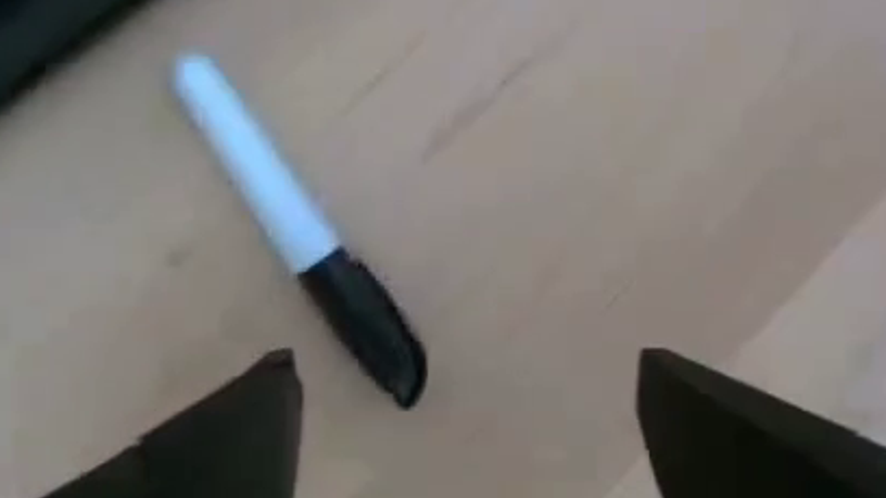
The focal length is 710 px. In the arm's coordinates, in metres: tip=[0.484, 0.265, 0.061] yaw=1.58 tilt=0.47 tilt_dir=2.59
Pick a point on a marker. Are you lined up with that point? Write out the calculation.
Marker: at (352, 299)
Going straight down, the gripper lands at: (393, 350)
Error right in the picture ~ -0.009 m
Error up in the picture ~ 0.011 m
Picture right, in the arm's axes = (cos(yaw), sin(yaw)) = (cos(1.58), sin(1.58)) = (-0.009, 1.000)
Picture up, in the arm's axes = (-sin(yaw), cos(yaw)) = (-1.000, -0.009)
Move = error right * picture right + error up * picture up = -0.009 * (-0.009, 1.000) + 0.011 * (-1.000, -0.009) = (-0.011, -0.009) m
Goal = tip + move = (0.484, 0.265) + (-0.011, -0.009) = (0.473, 0.256) m
Length of the move = sqrt((-0.011)**2 + (-0.009)**2) = 0.014 m
Lined up (within 0.02 m)? 0.014 < 0.02, so yes
